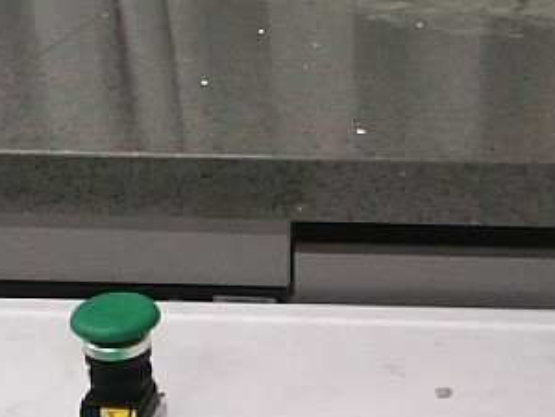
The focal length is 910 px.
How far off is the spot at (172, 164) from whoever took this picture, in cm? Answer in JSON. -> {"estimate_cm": 52.0}
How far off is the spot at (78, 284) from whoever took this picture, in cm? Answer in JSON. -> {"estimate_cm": 57.3}
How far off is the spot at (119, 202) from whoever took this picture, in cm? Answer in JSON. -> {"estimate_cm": 53.1}
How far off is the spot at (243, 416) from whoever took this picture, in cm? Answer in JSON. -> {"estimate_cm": 45.1}
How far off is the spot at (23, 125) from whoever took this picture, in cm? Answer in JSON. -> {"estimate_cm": 57.2}
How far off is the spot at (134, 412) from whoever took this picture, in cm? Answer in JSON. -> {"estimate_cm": 39.0}
